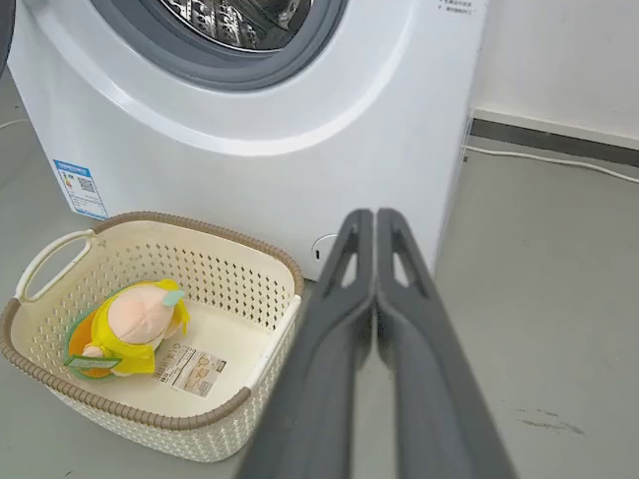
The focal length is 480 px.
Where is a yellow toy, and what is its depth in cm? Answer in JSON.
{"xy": [117, 335], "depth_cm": 52.3}
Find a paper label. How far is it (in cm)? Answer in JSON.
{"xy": [192, 368], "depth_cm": 61.8}
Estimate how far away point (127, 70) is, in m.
0.60
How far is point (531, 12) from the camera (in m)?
0.90
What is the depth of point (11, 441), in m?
0.55
